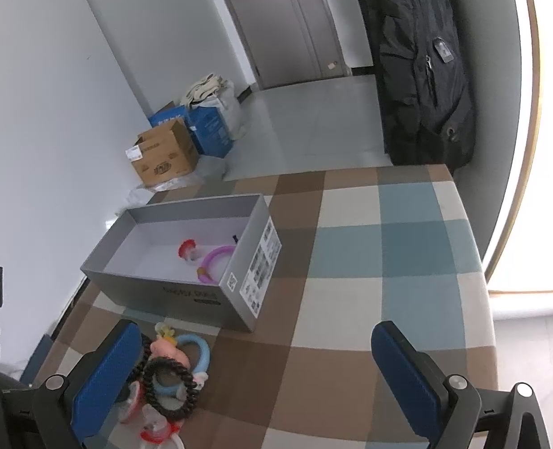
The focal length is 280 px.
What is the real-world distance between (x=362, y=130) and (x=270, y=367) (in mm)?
1349

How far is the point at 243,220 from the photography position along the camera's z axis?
257 mm

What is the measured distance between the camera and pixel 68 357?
0.726 feet

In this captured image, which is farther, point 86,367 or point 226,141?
point 226,141

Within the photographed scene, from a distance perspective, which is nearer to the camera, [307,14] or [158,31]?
[158,31]

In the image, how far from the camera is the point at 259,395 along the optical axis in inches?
6.39

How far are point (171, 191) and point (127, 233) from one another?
0.496ft

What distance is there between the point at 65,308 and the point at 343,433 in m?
1.130

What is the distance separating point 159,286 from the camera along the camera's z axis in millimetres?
190

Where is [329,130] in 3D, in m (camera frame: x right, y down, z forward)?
(0.285, -0.506, 1.403)

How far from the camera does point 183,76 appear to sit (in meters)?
1.557

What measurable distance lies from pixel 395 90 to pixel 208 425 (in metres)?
0.496

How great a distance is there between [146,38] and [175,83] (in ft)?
1.211

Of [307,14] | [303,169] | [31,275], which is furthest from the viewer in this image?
[307,14]

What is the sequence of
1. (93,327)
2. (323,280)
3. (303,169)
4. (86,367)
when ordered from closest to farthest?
1. (86,367)
2. (323,280)
3. (93,327)
4. (303,169)

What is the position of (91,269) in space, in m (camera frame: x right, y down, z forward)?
(-0.180, 0.042, 0.223)

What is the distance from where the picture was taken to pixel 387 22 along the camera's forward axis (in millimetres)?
304

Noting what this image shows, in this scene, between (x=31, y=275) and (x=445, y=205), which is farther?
(x=31, y=275)

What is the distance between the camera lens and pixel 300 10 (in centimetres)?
182.3

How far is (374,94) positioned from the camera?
1.689 metres

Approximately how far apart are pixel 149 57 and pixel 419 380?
1.754 metres

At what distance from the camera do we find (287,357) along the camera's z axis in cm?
18.0

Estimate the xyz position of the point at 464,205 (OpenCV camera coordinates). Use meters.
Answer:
(0.383, -0.045, 0.470)
